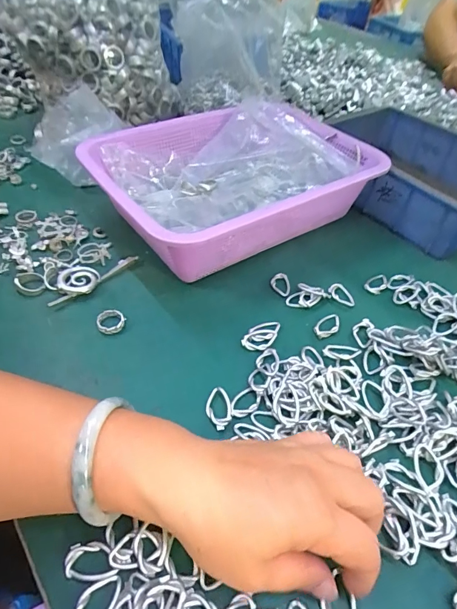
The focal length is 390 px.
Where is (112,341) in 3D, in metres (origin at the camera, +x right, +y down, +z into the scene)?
(-0.102, 0.033, 0.344)

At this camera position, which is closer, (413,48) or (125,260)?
(125,260)

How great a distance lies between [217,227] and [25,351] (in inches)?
7.59

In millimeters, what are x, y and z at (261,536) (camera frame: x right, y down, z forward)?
(15, 108, 182)

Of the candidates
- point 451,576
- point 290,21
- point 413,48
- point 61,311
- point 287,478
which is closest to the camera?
point 287,478

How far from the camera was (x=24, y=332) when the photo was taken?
0.342 m

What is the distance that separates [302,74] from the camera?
830 mm

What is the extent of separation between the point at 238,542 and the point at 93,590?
10.0 cm

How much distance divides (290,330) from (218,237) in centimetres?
10.9

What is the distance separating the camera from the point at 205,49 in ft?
1.909

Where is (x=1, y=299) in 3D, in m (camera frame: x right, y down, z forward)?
(-0.212, -0.004, 0.364)

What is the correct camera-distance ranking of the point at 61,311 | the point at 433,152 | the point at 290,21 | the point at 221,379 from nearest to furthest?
the point at 221,379 → the point at 61,311 → the point at 433,152 → the point at 290,21

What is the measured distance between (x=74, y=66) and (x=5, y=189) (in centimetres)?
18.0

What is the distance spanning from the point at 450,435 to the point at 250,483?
171 mm

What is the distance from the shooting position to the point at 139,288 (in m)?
0.394

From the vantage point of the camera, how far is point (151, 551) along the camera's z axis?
0.761 feet

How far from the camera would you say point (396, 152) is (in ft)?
1.997

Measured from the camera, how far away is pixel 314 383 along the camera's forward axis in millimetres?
306

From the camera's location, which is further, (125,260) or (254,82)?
(254,82)

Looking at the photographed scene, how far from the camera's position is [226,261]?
1.292ft

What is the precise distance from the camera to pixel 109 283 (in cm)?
38.9

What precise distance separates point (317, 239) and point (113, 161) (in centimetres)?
24.9
